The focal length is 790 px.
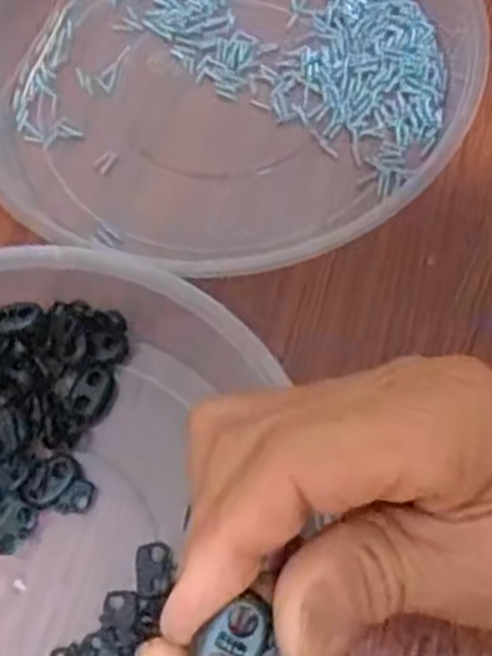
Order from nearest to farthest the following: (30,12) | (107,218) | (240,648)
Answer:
(240,648) < (107,218) < (30,12)

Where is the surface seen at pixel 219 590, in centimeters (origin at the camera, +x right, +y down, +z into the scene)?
(-0.5, 5.5, 17.4)

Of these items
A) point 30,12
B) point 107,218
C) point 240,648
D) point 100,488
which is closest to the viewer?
point 240,648

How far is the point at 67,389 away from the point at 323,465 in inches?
6.60

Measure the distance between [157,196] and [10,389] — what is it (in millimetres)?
107

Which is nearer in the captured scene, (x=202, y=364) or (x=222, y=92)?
(x=202, y=364)

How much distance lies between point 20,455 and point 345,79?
8.58 inches

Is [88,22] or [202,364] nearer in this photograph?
[202,364]

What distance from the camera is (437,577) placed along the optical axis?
178mm

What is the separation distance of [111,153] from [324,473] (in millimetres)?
240

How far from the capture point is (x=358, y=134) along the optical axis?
0.35 m

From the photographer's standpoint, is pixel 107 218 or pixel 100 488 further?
pixel 107 218

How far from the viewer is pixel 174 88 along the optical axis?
378 millimetres

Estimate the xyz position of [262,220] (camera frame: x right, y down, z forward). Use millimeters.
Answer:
(7, -48, 348)

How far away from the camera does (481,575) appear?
6.93 inches

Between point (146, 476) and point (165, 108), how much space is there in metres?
0.17

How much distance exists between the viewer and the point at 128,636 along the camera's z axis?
11.12 inches

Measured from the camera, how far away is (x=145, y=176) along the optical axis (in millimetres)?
363

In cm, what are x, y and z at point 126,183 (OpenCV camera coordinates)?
(-5.4, -6.6, 36.2)

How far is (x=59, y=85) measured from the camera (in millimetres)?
385

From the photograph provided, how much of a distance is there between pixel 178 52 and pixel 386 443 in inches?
10.86

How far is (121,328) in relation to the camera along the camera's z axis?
323 millimetres

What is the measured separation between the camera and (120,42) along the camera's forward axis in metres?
0.39
